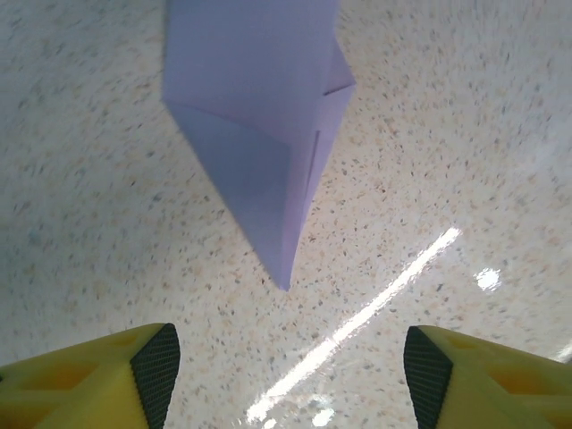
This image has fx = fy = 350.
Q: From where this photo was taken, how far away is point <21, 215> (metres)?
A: I'd estimate 0.198 metres.
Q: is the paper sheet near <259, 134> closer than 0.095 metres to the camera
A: nope
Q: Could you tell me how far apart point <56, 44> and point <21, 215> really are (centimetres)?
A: Roughly 10.2 centimetres in a straight line.
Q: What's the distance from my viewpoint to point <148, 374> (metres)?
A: Somewhere near 0.078 metres.
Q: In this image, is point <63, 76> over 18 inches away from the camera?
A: nope
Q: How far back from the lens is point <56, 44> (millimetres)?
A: Close to 201 millimetres.
